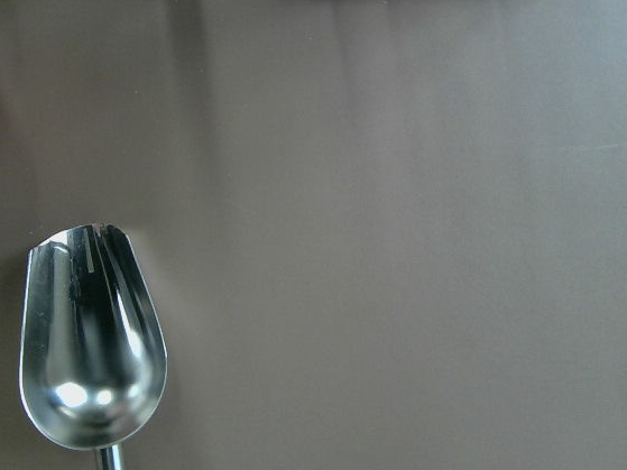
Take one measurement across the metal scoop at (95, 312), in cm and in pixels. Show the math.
Real span ≈ 14.8 cm
Edge pixels: (89, 449), (99, 225)
Apparent span = √((99 - 89)² + (449 - 225)²) = 224 px
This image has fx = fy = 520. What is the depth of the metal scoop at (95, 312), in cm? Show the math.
Distance = focal length × real span / apparent span = 520 × 14.8 / 224 = 34.4 cm
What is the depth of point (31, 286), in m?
0.356
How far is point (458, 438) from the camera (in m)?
0.387
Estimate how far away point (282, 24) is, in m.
0.389
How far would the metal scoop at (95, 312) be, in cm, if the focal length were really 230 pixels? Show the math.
Distance = focal length × real span / apparent span = 230 × 14.8 / 224 = 15.2 cm
